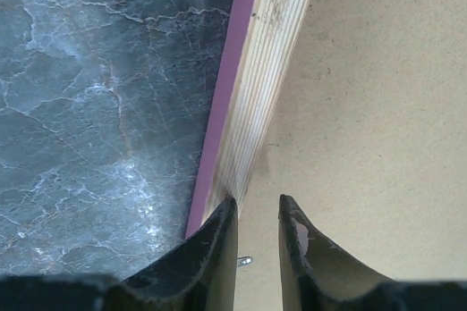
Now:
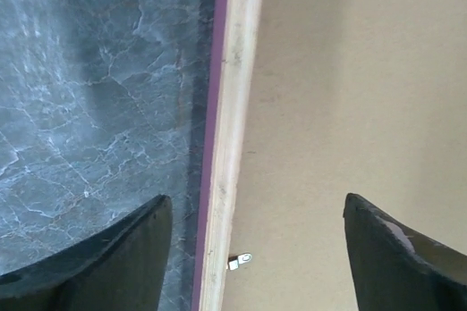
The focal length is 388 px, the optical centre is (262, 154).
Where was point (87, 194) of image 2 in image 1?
[22, 235]
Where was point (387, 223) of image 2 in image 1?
on the gripper
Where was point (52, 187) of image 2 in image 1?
out of view
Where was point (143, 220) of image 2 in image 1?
on the gripper
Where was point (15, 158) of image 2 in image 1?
out of view
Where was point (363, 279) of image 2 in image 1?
on the gripper
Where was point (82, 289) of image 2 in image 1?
on the gripper
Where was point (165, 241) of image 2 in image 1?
on the gripper
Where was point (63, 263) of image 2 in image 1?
on the gripper
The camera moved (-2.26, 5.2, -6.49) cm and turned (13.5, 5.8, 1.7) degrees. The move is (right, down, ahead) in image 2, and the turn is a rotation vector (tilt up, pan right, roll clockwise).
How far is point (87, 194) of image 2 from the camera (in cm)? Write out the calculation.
Same point in image 1: (22, 235)
Lens distortion: small
Corrected for the turn = (22, 235) rotated by (-13.5, -5.8, -1.7) degrees = (-57, 357)
Disparity in y = 357 − 194 = 163 px
Pixels from centre = 357 − 154 = 203 px
Depth = (focal length × move down − pixels from centre × move ahead) ÷ disparity = (388 × 5.2 − 203 × (-6.49)) ÷ 163 = (2017.6 − (-1317.47)) ÷ 163 = 3335.07 ÷ 163 = 20.5 cm
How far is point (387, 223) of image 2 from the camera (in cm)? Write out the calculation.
Same point in image 1: it moves with the camera, so can't triangulate
Depth by eye ≈ 10.9 cm
